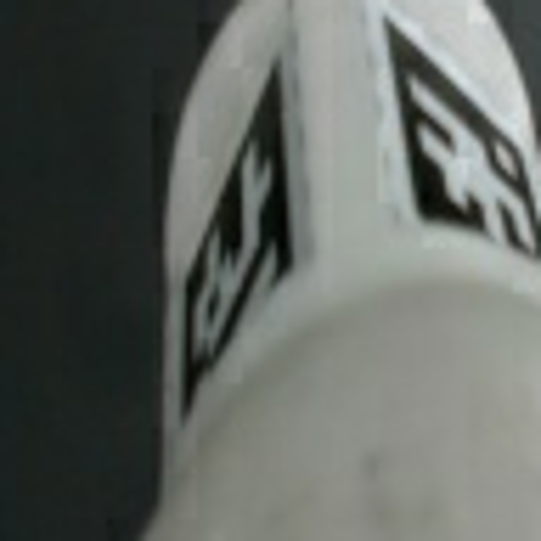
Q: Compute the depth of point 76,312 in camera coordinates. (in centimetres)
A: About 22.8 centimetres.
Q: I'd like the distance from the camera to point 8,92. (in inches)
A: About 8.9 inches.
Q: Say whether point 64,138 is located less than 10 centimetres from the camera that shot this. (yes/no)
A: No.
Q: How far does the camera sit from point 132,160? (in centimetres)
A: About 22.9 centimetres.
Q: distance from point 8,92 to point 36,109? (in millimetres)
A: About 7 millimetres.
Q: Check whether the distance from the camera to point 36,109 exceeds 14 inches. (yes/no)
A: No.
